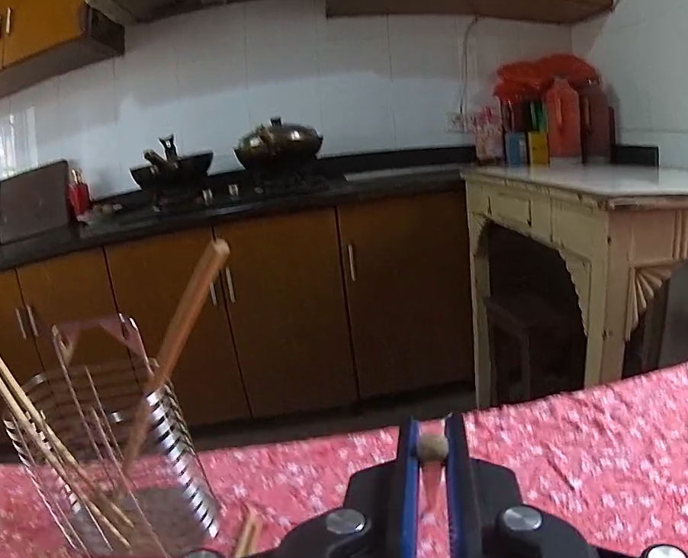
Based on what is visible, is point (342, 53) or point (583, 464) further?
point (342, 53)

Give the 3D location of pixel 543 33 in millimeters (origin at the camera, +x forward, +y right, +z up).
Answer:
(1718, 813, 1099)

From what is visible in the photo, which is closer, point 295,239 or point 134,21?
point 295,239

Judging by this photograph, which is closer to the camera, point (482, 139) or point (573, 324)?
point (573, 324)

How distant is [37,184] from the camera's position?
1644 mm

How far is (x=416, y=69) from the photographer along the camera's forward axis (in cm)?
173.2

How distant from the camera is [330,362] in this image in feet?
4.724

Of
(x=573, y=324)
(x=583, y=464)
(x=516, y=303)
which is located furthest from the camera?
(x=516, y=303)

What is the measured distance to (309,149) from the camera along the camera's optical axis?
1.482m

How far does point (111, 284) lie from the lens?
4.283 feet

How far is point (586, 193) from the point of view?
2.057ft

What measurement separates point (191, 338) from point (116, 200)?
0.766m

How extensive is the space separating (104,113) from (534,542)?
2.042 meters

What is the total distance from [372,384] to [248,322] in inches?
17.38

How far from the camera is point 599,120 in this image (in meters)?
1.490

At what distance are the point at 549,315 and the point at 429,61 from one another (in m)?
1.212

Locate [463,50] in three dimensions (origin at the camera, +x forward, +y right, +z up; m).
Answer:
(1.723, 0.449, 0.948)

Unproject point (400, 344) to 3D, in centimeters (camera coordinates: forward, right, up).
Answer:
(144.6, 17.6, -20.5)

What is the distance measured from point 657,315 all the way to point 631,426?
4.458 feet

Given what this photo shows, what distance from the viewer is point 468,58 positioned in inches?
68.16

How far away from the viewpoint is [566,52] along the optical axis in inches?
68.60

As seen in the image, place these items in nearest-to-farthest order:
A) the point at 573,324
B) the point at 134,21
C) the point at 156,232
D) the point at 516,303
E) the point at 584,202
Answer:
the point at 584,202
the point at 573,324
the point at 516,303
the point at 156,232
the point at 134,21

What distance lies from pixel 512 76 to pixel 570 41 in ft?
1.391
